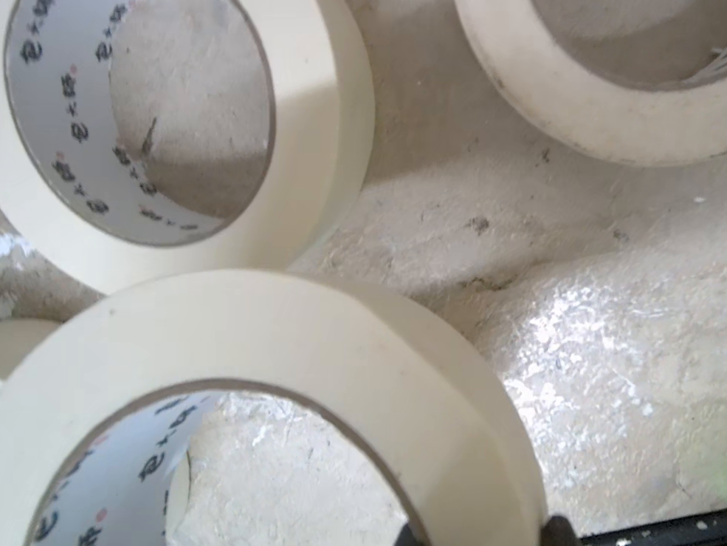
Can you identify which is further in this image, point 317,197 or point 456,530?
point 317,197

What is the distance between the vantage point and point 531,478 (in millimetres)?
85

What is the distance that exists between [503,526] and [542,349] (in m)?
0.112

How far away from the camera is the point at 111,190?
0.631 feet

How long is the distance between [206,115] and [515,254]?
0.395 ft

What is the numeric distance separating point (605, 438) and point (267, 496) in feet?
0.482

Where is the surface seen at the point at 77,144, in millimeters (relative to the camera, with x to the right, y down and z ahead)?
(-90, -40, 190)

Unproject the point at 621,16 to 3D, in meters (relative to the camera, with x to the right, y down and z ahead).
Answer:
(0.083, -0.077, 0.145)

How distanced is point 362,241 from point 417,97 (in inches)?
2.07

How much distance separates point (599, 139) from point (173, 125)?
0.151 metres

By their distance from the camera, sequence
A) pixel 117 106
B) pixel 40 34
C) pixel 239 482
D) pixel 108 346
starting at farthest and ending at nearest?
pixel 239 482
pixel 117 106
pixel 40 34
pixel 108 346

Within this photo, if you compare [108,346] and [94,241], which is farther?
[94,241]

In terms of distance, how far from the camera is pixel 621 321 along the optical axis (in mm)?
169

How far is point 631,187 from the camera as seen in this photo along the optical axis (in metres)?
0.156

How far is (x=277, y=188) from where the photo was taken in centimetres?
15.6

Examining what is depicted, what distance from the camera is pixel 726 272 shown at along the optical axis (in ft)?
0.502

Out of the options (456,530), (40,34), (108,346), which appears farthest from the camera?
(40,34)

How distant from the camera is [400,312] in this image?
97 millimetres

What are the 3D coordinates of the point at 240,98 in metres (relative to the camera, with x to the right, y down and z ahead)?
(-0.040, -0.058, 0.190)

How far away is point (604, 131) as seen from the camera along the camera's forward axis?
4.88 inches

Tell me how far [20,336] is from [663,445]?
0.252m

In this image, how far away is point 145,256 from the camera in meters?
0.174
